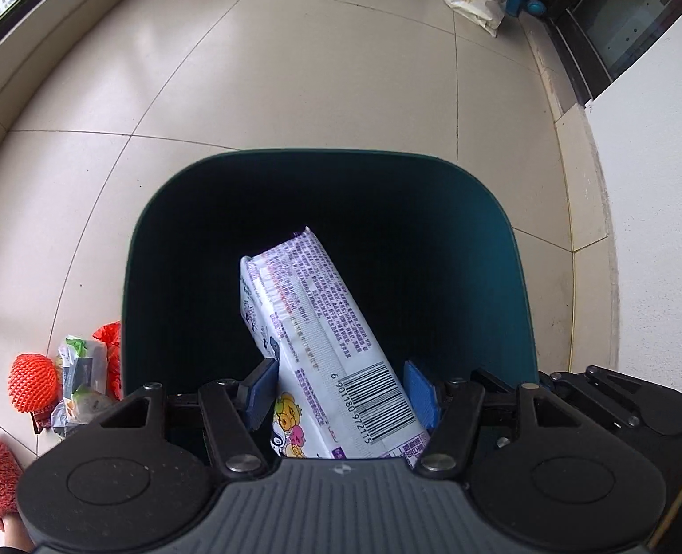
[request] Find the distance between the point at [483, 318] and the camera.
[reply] 0.229 metres
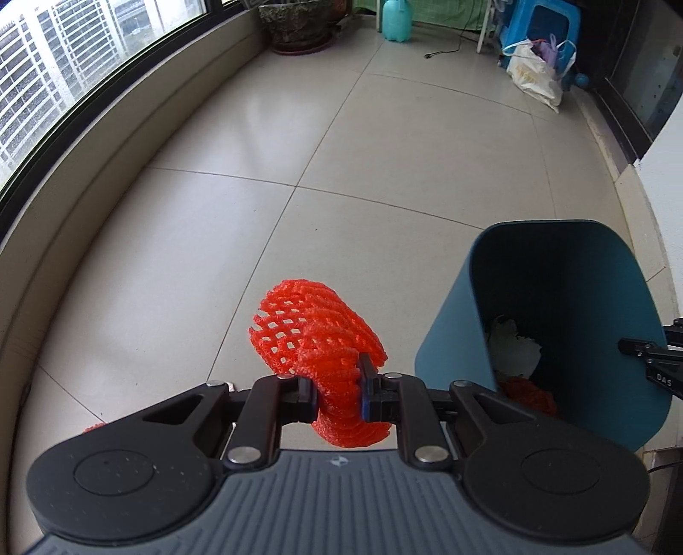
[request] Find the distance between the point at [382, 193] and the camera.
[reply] 0.668 metres
